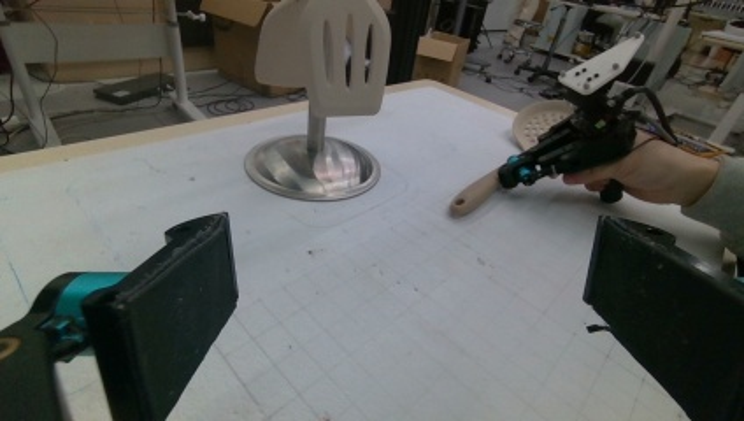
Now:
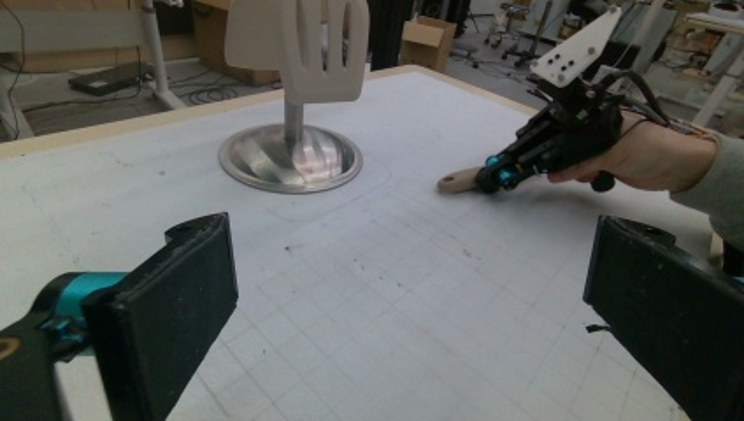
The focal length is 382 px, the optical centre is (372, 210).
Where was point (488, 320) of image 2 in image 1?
[501, 325]
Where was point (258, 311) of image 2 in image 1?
[284, 309]
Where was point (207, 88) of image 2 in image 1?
[225, 99]
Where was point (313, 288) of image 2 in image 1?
[334, 290]
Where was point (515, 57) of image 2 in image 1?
[527, 72]
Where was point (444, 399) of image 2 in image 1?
[459, 397]
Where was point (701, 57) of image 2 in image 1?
[717, 74]
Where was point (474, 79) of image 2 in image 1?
[486, 94]
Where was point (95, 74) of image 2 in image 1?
[119, 84]
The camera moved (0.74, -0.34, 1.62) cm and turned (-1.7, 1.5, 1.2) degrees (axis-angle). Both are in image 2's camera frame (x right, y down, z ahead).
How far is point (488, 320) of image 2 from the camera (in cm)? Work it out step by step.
In image 1: (501, 325)
Lens distortion: small
Without the rotation = (501, 325) rotated by (1.7, -1.5, -1.2) degrees = (491, 309)
Shift in y = 309 - 320 = -11 px
Pixels from centre = 309 - 210 = 99 px
Depth = (focal length * move down - pixels from centre * move ahead) / shift = (382 * (-0.34) - 99 * 1.62) / (-11) = (-129.88 - 160.38) / (-11) = -290.26 / (-11) = 26.4 cm
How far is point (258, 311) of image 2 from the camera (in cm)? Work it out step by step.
In image 1: (284, 309)
Lens distortion: small
Without the rotation = (284, 309) rotated by (1.7, -1.5, -1.2) degrees = (276, 299)
Shift in x = 276 - 258 = 18 px
Pixels from centre = 276 - 372 = -96 px
Depth = (focal length * move right - pixels from centre * move ahead) / shift = (382 * 0.74 - (-96) * 1.62) / 18 = (282.68 - (-155.52)) / 18 = 438.2 / 18 = 24.3 cm
